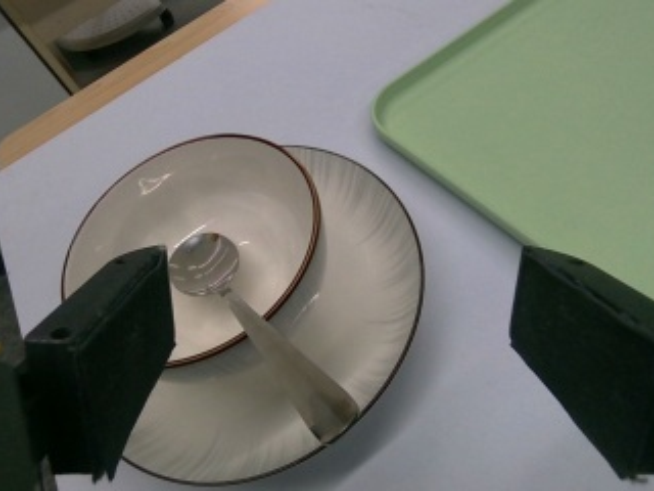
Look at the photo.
[request] depth of the spot at (340, 181)
[reply] 24 centimetres
[request] What's the distance to the spot at (88, 459) from the camera position?
[reply] 7 centimetres
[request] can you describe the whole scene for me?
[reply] a cream bowl with a brown rim sits on a dark-rimmed plate, with a metal spoon resting across them on a pale table. part of a green tray is at the upper right, and the table has a light wooden edge at the upper left. two dark gripper fingers reach in from the left and right sides.
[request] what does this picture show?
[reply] it shows a gripper over a pale table holding some stacked dishes, a spoon and a green tray.
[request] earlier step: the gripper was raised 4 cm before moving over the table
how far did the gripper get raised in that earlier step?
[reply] it was raised 4 cm.
[request] I want to know how far the point @ (211, 205) is from the camera.
[reply] 22 centimetres
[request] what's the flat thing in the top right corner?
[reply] it's a light green tray with a raised rim.
